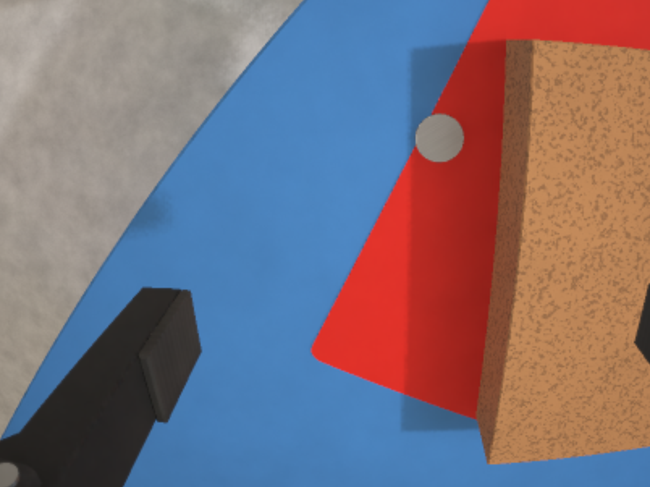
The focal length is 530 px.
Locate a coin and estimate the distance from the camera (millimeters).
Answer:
(438, 138), 245 millimeters

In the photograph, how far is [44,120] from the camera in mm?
977

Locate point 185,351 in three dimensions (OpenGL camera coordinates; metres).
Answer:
(-0.027, -0.021, -0.097)

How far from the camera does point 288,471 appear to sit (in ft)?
1.12

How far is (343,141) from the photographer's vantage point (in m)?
0.25

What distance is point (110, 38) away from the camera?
902mm

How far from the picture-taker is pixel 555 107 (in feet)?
0.63

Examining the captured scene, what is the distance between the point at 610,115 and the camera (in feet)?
0.63

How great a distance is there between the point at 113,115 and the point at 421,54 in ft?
2.87

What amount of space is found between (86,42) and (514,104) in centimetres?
94.7

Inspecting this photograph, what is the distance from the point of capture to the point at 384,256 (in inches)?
10.76

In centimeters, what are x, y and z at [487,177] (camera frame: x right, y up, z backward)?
(8.1, 3.3, -25.2)

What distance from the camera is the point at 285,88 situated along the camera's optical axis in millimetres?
247

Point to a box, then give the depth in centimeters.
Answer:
[620, 220], 20.7 centimeters
